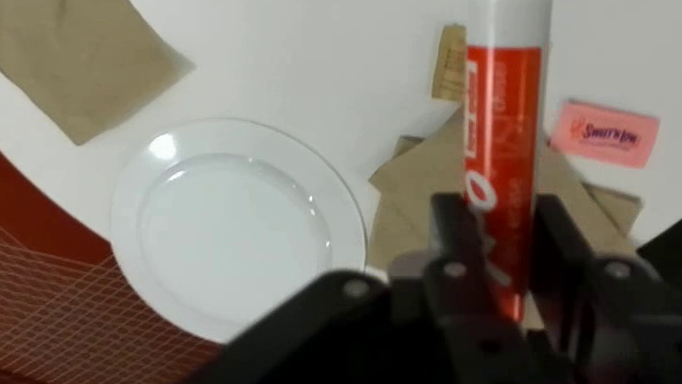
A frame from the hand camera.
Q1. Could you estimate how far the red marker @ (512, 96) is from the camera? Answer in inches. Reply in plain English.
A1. About 5.6 inches from the camera.

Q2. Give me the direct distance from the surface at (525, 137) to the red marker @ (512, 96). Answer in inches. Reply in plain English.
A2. My estimate is 0.4 inches.

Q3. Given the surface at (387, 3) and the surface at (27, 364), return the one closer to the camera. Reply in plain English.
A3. The surface at (387, 3), it seems.

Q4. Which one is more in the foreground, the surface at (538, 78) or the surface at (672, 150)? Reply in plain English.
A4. It's the surface at (538, 78).

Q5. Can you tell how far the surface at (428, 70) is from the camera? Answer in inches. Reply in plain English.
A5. Its depth is about 17.0 inches.

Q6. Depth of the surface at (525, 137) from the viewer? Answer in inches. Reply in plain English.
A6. Looks like 5.7 inches.

